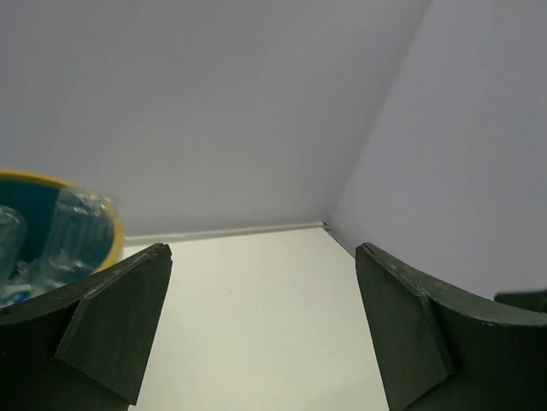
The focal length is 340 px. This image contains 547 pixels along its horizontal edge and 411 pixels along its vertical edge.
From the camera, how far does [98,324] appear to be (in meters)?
0.091

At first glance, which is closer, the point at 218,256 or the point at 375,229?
the point at 218,256

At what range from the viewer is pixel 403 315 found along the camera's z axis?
9.5 cm

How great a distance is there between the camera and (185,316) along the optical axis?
0.651 metres

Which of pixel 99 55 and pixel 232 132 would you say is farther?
pixel 232 132

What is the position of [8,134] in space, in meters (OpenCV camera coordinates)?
(-0.456, -0.130, 0.565)

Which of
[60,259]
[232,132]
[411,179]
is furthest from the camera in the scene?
[411,179]

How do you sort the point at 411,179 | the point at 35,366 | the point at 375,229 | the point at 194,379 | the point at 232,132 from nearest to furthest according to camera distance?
the point at 35,366
the point at 194,379
the point at 232,132
the point at 411,179
the point at 375,229

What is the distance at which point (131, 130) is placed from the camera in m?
0.671

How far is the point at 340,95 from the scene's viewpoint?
0.910m

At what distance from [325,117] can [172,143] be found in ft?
1.403

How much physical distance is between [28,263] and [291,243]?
67.8 centimetres

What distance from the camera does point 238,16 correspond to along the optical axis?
651 millimetres

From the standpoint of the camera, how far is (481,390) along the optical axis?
63 mm

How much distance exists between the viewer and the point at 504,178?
765 millimetres

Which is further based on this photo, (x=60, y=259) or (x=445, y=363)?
(x=60, y=259)

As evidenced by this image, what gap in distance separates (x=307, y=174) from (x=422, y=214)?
0.349 meters

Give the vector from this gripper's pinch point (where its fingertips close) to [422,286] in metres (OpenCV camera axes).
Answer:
(0.046, 0.005, -0.057)

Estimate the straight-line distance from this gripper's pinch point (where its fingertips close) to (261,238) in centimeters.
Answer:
83.1

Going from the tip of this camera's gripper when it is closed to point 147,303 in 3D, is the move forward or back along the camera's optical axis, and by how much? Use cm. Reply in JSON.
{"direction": "back", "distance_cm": 2.5}

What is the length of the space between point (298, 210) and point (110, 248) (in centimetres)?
76.1

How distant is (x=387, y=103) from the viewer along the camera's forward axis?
1.009m

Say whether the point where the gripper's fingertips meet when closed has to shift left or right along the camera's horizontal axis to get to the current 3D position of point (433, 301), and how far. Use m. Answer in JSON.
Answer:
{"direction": "right", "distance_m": 0.044}

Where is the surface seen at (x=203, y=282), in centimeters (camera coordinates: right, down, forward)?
(-16.1, 16.2, 74.7)

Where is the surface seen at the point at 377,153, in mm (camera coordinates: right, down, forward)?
(317, -177, 1045)

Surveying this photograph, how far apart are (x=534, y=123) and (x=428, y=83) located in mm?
283

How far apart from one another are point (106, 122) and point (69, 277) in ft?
1.142
